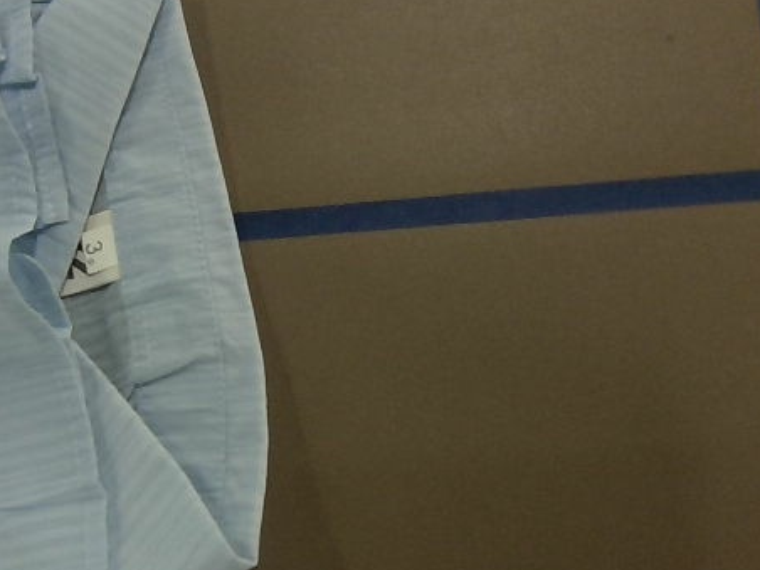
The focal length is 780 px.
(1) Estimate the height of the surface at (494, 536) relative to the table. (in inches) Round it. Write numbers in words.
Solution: zero inches
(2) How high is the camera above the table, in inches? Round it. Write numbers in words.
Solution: ten inches
